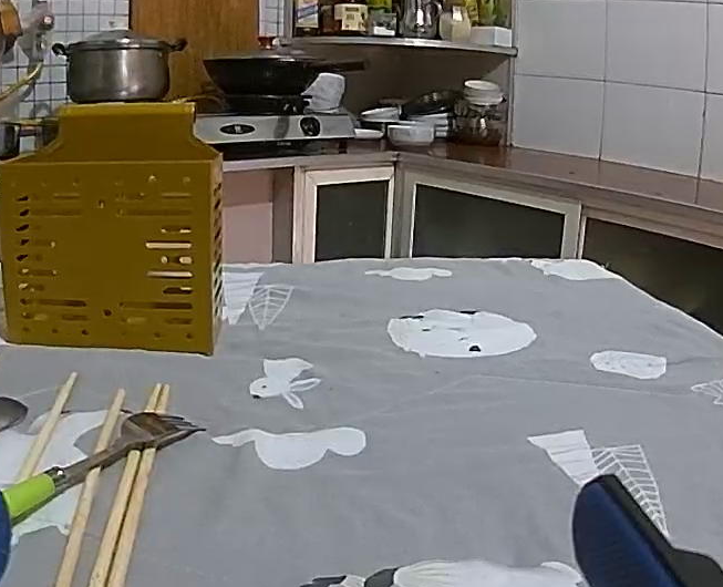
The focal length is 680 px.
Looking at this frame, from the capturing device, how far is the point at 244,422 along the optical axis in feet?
1.198

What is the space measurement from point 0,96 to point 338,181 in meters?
0.897

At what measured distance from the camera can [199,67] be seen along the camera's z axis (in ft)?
6.237

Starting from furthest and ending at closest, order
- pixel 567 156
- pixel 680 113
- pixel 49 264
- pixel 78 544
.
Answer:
pixel 567 156, pixel 680 113, pixel 49 264, pixel 78 544

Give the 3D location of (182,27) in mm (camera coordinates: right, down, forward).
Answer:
(-512, -781, 1842)

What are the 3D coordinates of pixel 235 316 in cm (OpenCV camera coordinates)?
(-9.6, 1.7, 51.7)

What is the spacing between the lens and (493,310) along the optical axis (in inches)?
22.27

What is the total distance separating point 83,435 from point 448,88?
2135 millimetres

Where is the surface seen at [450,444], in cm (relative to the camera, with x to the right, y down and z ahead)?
(4.8, 8.0, 35.5)

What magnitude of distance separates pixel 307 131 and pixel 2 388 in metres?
1.358

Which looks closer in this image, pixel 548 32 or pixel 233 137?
pixel 233 137

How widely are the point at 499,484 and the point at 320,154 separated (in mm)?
1393

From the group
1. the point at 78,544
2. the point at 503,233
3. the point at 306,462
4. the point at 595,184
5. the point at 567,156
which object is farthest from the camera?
the point at 567,156

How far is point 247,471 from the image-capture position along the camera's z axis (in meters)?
0.318

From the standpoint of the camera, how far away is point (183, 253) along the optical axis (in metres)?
0.438

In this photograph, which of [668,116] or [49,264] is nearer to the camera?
[49,264]

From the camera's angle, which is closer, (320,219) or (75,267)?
(75,267)

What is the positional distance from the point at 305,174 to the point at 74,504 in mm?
1369

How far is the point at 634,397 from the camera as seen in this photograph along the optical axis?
414 mm

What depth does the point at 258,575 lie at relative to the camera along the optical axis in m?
0.247

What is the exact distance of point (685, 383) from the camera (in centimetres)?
43.3

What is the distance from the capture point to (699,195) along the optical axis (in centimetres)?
137.7

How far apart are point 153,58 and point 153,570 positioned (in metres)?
1.416
